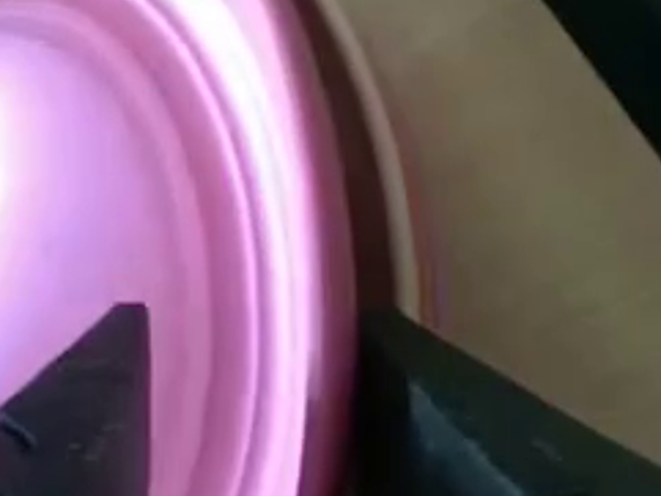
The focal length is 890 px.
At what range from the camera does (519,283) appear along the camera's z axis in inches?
6.32

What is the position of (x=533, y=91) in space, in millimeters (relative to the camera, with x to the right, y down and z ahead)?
(34, -27, 160)

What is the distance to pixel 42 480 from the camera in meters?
0.061

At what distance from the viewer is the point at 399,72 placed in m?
0.168

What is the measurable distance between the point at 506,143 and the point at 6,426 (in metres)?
0.113

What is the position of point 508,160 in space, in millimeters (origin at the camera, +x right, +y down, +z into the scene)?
(30, -15, 162)

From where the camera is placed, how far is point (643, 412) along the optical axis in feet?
0.504

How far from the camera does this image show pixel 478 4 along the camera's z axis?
0.539 ft

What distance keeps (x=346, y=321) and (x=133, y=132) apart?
7.0 centimetres

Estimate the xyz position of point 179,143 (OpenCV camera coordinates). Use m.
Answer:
(-0.025, -0.017, 0.144)

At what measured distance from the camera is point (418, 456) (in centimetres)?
8.2

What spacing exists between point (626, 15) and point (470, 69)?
0.111 feet

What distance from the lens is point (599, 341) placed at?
0.511ft

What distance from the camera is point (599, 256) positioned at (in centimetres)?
15.6

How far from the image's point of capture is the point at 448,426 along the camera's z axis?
76 mm
